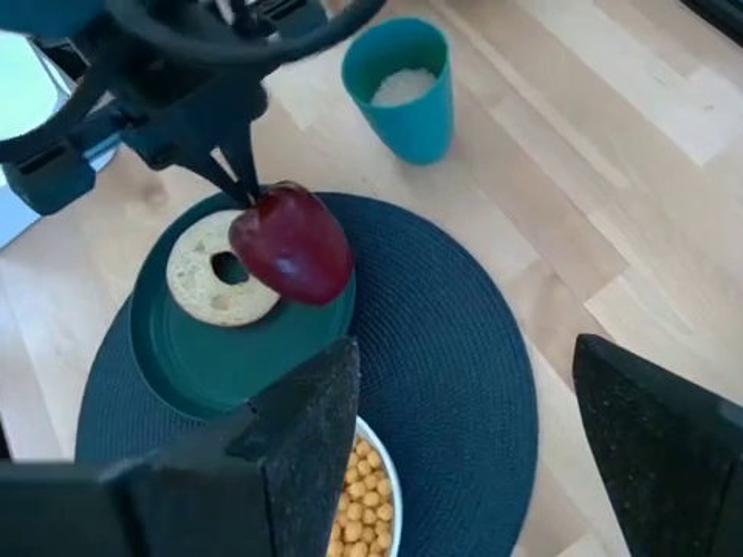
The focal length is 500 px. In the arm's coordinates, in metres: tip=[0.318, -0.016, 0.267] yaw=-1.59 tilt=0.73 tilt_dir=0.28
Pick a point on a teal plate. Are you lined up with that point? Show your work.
Teal plate: at (202, 356)
Where the gripper would land if it went straight down: (528, 425)
Offset right in the image ≈ -0.262 m
Offset up in the image ≈ 0.055 m
Image right, in the arm's axes = (cos(yaw), sin(yaw)) = (cos(-1.59), sin(-1.59)) = (-0.019, -1.000)
Image up, in the arm's axes = (-sin(yaw), cos(yaw)) = (1.000, -0.019)
Move = offset right × image right + offset up × image up = -0.262 × (-0.019, -1.000) + 0.055 × (1.000, -0.019) = (0.060, 0.261) m
New position = tip + move = (0.318, -0.016) + (0.060, 0.261) = (0.378, 0.245) m
Distance to move = √(0.060² + 0.261²) = 0.268 m
Lined up (within 0.02 m)? 0.268 ≥ 0.02, so no
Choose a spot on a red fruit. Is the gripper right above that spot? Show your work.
Red fruit: at (291, 245)
Where the gripper would land if it went straight down: (528, 425)
Offset right in the image ≈ -0.136 m
Offset up in the image ≈ 0.106 m
Image right, in the arm's axes = (cos(yaw), sin(yaw)) = (cos(-1.59), sin(-1.59)) = (-0.019, -1.000)
Image up, in the arm's axes = (-sin(yaw), cos(yaw)) = (1.000, -0.019)
Move = offset right × image right + offset up × image up = -0.136 × (-0.019, -1.000) + 0.106 × (1.000, -0.019) = (0.109, 0.134) m
New position = tip + move = (0.318, -0.016) + (0.109, 0.134) = (0.427, 0.118) m
Distance to move = √(0.109² + 0.134²) = 0.173 m
Lined up (within 0.02 m)? 0.173 ≥ 0.02, so no
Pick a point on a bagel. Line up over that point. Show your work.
Bagel: at (222, 269)
Where the gripper would land if it went straight down: (528, 425)
Offset right in the image ≈ -0.248 m
Offset up in the image ≈ 0.128 m
Image right, in the arm's axes = (cos(yaw), sin(yaw)) = (cos(-1.59), sin(-1.59)) = (-0.019, -1.000)
Image up, in the arm's axes = (-sin(yaw), cos(yaw)) = (1.000, -0.019)
Move = offset right × image right + offset up × image up = -0.248 × (-0.019, -1.000) + 0.128 × (1.000, -0.019) = (0.133, 0.246) m
New position = tip + move = (0.318, -0.016) + (0.133, 0.246) = (0.451, 0.230) m
Distance to move = √(0.133² + 0.246²) = 0.280 m
Already lined up (within 0.02 m)? 0.280 ≥ 0.02, so no
